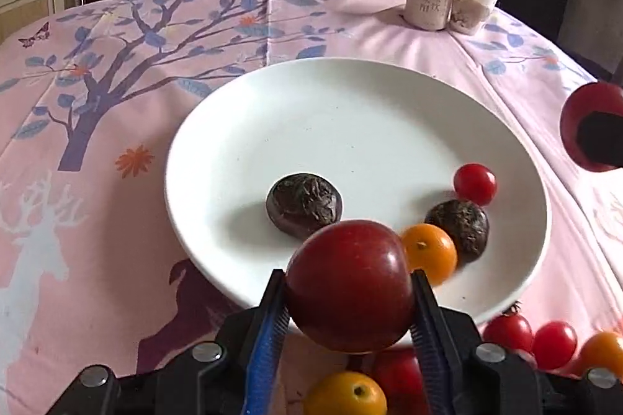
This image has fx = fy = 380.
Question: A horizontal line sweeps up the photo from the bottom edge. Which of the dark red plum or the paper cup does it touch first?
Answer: The dark red plum

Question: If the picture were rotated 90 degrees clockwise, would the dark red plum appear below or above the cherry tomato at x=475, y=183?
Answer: Above

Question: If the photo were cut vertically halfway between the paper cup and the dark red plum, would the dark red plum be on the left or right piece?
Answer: Left

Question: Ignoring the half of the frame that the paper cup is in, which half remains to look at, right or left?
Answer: Left

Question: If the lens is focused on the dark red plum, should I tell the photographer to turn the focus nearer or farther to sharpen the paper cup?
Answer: Farther

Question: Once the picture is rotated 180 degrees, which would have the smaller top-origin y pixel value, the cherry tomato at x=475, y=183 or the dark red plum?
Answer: The dark red plum

